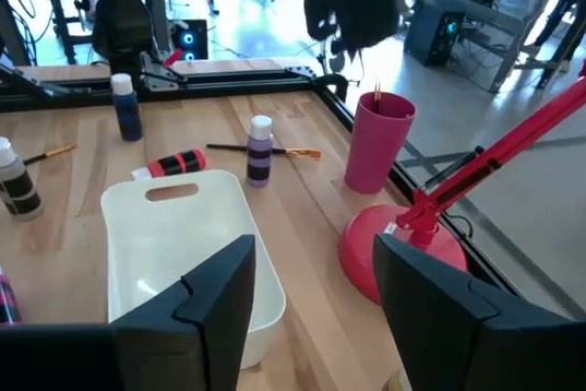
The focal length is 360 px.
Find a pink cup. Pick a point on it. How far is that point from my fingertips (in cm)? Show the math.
Where the fingertips would meet: pixel (322, 251), depth ≈ 10.9 cm
Pink cup: pixel (378, 141), depth ≈ 45.6 cm
Forward = object depth - fingertip depth = 45.6 - 10.9 = 34.7 cm
Right of the fingertips ≈ 10.4 cm
Down from the fingertips ≈ -8.2 cm
Total distance = sqrt(forward^2 + right^2 + down^2) = sqrt(34.7^2 + 10.4^2 + (-8.2)^2) = 37.1 cm
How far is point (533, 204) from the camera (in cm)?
190.7
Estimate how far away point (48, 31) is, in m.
2.463
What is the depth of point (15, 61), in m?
1.445
